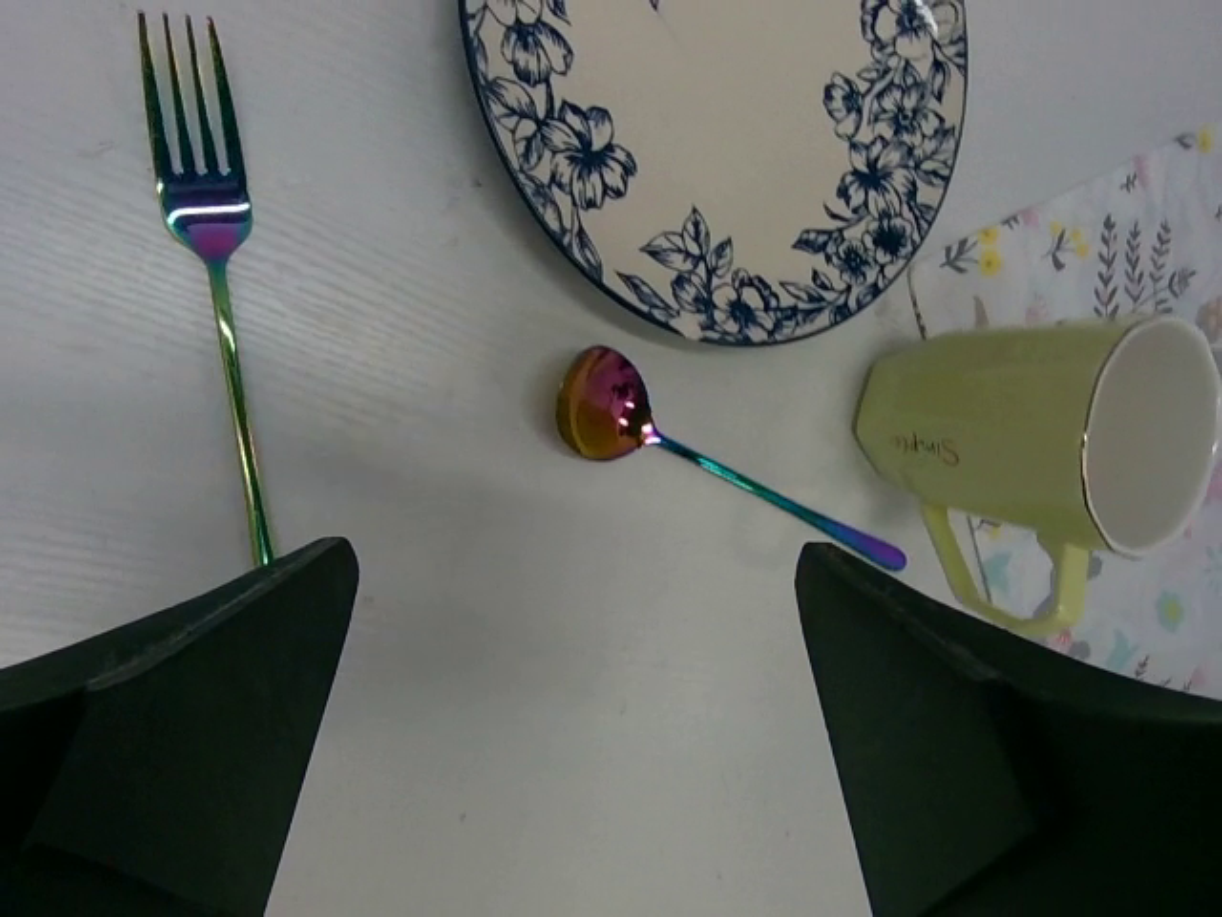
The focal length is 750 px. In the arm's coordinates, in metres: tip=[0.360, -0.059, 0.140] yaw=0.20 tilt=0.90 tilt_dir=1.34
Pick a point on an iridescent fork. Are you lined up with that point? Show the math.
Iridescent fork: at (205, 205)
Where the gripper would land if it went straight down: (427, 493)
Gap right in the image ≈ -0.064 m
Gap up in the image ≈ 0.086 m
Image right, in the arm's axes = (cos(yaw), sin(yaw)) = (cos(0.20), sin(0.20)) = (0.980, 0.199)
Image up, in the arm's axes = (-sin(yaw), cos(yaw)) = (-0.199, 0.980)
Move = gap right × image right + gap up × image up = -0.064 × (0.980, 0.199) + 0.086 × (-0.199, 0.980) = (-0.080, 0.072) m
New position = tip + move = (0.360, -0.059) + (-0.080, 0.072) = (0.280, 0.013) m
Distance to move = √((-0.080)² + 0.072²) = 0.108 m
Lined up (within 0.02 m)? 0.108 ≥ 0.02, so no
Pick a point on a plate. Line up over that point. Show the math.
Plate: at (736, 163)
Where the gripper would land if it went straight down: (427, 493)
Gap right in the image ≈ 0.119 m
Gap up in the image ≈ 0.124 m
Image right, in the arm's axes = (cos(yaw), sin(yaw)) = (cos(0.20), sin(0.20)) = (0.980, 0.199)
Image up, in the arm's axes = (-sin(yaw), cos(yaw)) = (-0.199, 0.980)
Move = gap right × image right + gap up × image up = 0.119 × (0.980, 0.199) + 0.124 × (-0.199, 0.980) = (0.092, 0.145) m
New position = tip + move = (0.360, -0.059) + (0.092, 0.145) = (0.452, 0.086) m
Distance to move = √(0.092² + 0.145²) = 0.172 m
Lined up already (within 0.02 m)? 0.172 ≥ 0.02, so no
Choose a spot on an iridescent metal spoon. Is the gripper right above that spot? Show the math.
Iridescent metal spoon: at (604, 419)
Where the gripper would land if it went straight down: (427, 493)
Gap right in the image ≈ 0.054 m
Gap up in the image ≈ 0.026 m
Image right, in the arm's axes = (cos(yaw), sin(yaw)) = (cos(0.20), sin(0.20)) = (0.980, 0.199)
Image up, in the arm's axes = (-sin(yaw), cos(yaw)) = (-0.199, 0.980)
Move = gap right × image right + gap up × image up = 0.054 × (0.980, 0.199) + 0.026 × (-0.199, 0.980) = (0.048, 0.036) m
New position = tip + move = (0.360, -0.059) + (0.048, 0.036) = (0.408, -0.023) m
Distance to move = √(0.048² + 0.036²) = 0.060 m
Lined up (within 0.02 m)? 0.060 ≥ 0.02, so no
